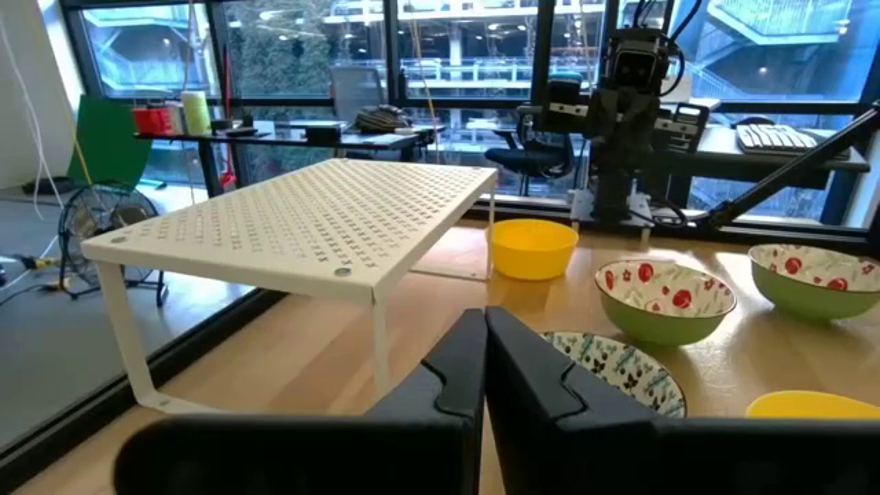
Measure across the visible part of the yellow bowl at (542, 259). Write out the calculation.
Actual size ≈ 9.7 cm
Edge pixels: (491, 246), (570, 253)
Size in the image = √((570 − 491)² + (253 − 246)²) = 79 px
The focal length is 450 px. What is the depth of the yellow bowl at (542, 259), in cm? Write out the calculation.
Depth = focal length × actual size / size in the image = 450 × 9.7 / 79 = 55.3 cm
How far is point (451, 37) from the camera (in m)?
3.25
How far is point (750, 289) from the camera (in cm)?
52.8
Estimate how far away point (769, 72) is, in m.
2.85
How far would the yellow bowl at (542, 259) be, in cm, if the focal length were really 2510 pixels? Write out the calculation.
Depth = focal length × actual size / size in the image = 2510 × 9.7 / 79 = 308.2 cm
